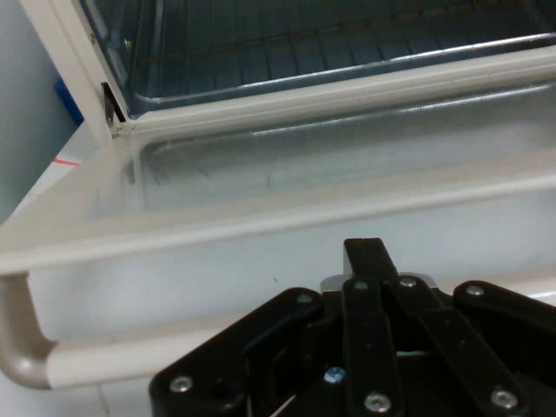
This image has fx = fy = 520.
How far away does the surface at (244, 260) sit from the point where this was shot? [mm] 393 mm
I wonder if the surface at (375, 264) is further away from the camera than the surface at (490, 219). no
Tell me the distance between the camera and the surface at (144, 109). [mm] 448 mm
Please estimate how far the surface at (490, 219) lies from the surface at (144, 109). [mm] 290 mm
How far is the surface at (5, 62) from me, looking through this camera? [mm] 608 mm
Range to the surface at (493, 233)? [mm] 376 mm
